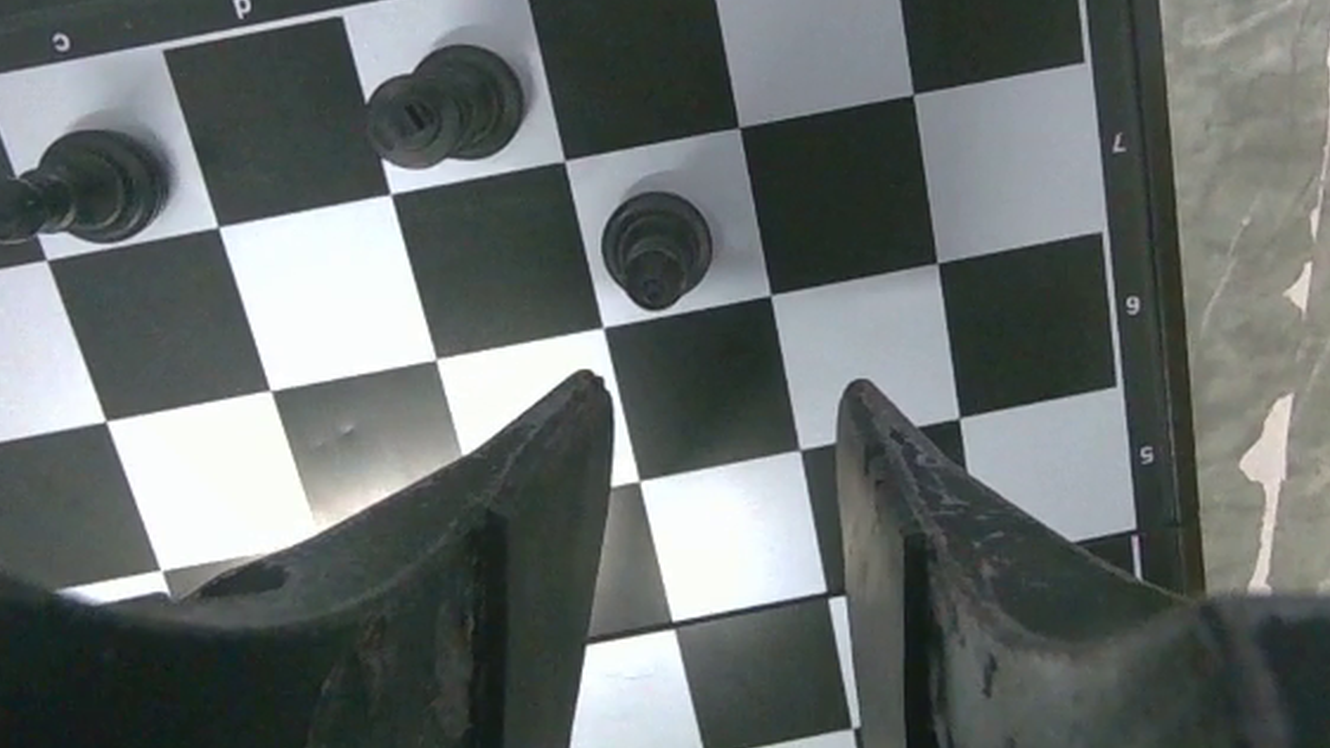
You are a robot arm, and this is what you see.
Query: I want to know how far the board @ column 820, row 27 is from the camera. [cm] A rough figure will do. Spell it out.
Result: eighteen centimetres
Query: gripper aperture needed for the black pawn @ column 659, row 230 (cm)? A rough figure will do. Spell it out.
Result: two centimetres
